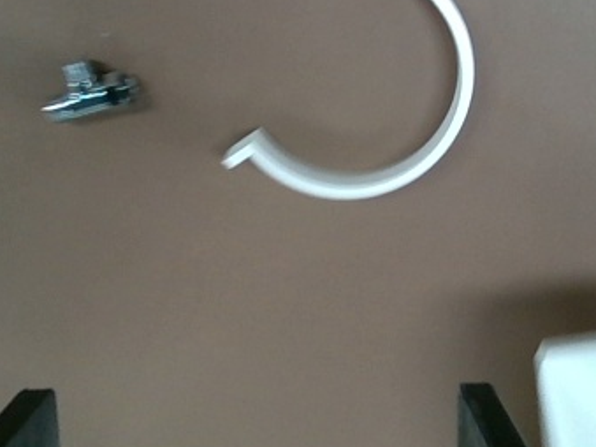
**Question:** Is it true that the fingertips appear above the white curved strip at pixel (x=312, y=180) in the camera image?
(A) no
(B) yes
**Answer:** A

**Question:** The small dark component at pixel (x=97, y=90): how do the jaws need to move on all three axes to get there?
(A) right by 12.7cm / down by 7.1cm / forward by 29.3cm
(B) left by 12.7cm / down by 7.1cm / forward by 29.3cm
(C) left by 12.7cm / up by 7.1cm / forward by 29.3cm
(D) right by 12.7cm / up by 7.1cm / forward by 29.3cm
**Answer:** C

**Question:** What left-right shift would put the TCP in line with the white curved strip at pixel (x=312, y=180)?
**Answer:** Right by 1.5cm

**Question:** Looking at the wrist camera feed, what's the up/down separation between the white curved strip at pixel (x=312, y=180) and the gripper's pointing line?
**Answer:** Up by 1.2cm

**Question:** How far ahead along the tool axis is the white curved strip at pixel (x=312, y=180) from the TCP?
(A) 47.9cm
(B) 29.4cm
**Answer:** B

